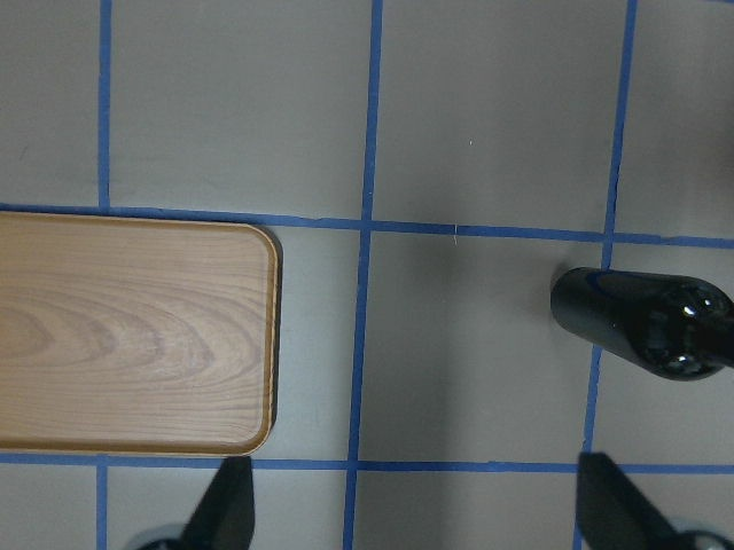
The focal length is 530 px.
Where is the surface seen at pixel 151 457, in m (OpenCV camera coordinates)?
(-0.214, 0.179, 0.516)

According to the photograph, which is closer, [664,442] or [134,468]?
[134,468]

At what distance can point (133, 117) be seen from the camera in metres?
0.484

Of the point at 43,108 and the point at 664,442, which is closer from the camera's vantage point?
the point at 43,108

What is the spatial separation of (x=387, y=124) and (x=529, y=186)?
0.495 ft

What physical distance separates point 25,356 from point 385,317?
1.120ft

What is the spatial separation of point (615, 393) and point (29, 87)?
24.97 inches

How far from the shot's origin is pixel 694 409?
55.5 centimetres

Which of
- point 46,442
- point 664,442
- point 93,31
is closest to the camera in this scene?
point 93,31

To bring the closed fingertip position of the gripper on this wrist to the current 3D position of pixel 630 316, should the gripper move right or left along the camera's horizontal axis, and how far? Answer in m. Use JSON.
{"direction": "right", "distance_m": 0.171}

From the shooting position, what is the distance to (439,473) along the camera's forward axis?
540 millimetres

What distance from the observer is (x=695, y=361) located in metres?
0.347

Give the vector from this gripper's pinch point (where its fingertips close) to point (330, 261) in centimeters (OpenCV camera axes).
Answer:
(-5.1, -7.0, 35.0)

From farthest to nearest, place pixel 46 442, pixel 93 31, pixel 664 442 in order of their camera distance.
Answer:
pixel 664 442, pixel 46 442, pixel 93 31

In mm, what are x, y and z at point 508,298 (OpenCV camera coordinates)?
(136, 24, 527)

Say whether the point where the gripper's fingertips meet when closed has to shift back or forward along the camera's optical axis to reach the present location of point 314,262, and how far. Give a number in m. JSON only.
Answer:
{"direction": "forward", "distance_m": 0.349}

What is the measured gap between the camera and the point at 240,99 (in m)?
0.490

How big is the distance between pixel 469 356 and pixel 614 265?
172 mm

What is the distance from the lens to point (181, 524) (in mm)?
525

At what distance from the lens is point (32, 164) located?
482 millimetres

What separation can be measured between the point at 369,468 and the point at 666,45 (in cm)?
50.9

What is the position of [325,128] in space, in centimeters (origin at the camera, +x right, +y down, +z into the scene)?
(-4.4, -13.6, 49.8)

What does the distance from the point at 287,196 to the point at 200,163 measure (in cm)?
8.5

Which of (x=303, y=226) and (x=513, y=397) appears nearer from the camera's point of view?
(x=303, y=226)

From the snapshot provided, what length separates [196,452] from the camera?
0.518 metres

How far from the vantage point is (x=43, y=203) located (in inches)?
19.12

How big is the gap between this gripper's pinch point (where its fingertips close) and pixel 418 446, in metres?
0.394
